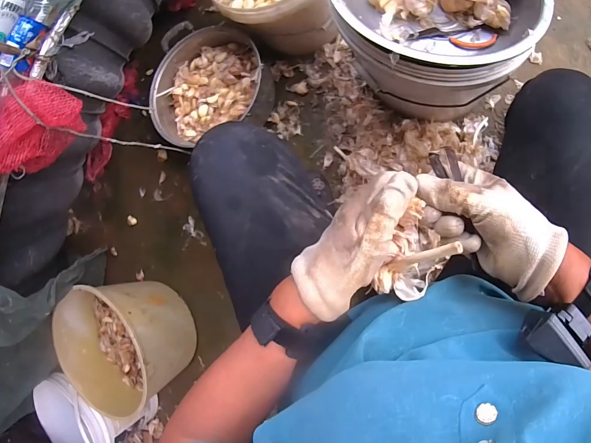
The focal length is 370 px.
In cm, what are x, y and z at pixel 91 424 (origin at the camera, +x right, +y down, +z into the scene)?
(-51.8, 48.0, 69.5)

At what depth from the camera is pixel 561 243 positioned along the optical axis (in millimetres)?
222

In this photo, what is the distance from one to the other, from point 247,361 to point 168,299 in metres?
0.66

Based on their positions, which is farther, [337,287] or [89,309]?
[89,309]

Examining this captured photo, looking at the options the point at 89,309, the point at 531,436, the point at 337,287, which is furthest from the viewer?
the point at 89,309

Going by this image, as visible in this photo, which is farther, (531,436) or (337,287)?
(337,287)

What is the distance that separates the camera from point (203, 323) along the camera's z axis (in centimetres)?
92.0

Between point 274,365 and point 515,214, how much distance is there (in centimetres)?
23.1

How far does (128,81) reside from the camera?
948 millimetres

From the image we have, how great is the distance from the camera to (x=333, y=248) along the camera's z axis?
11.06 inches

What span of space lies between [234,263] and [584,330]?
35.3 cm

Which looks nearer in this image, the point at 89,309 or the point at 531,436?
the point at 531,436

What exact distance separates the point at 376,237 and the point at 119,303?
64.2 centimetres

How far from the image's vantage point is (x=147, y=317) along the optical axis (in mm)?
753

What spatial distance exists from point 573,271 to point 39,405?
1175 mm

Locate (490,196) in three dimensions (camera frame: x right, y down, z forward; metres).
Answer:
(0.151, -0.022, 0.255)

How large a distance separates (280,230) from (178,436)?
238 mm

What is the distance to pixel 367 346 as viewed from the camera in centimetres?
30.0

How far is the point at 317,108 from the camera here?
814 mm

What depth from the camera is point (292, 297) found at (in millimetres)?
292

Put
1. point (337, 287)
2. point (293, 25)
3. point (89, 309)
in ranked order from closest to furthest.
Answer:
point (337, 287), point (293, 25), point (89, 309)

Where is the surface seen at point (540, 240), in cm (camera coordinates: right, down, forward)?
(18.2, 1.1, 22.9)

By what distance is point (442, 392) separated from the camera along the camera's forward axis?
8.19 inches
